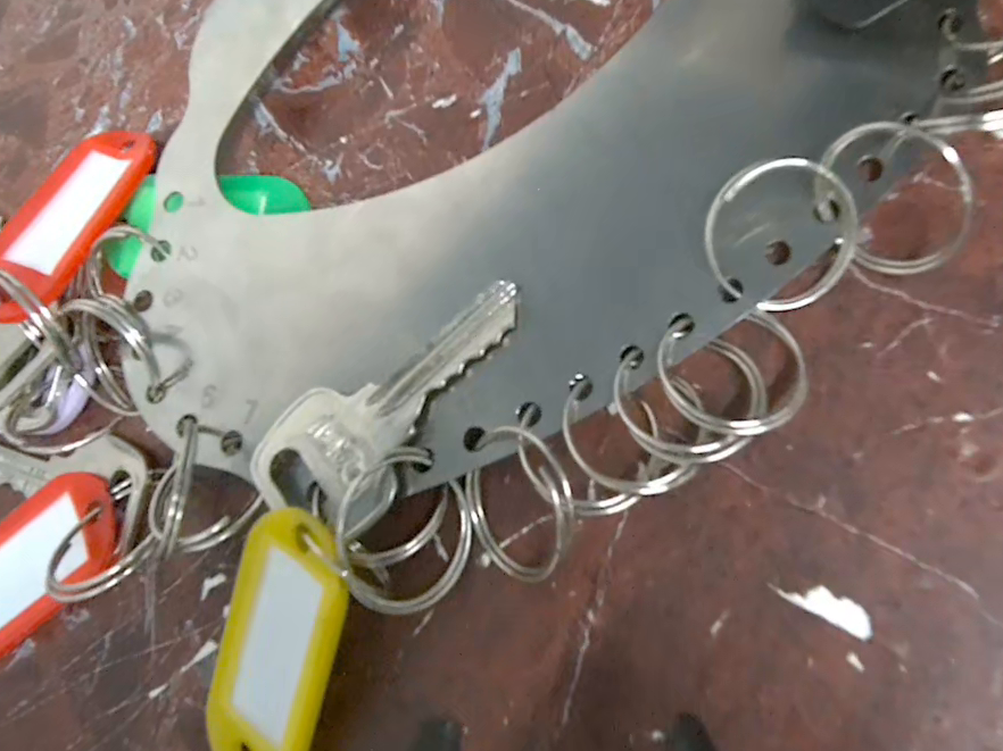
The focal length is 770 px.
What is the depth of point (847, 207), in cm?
12.2
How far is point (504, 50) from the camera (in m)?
0.153
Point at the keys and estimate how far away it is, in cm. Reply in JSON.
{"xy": [307, 434], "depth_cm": 12.8}
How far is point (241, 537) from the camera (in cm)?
14.3
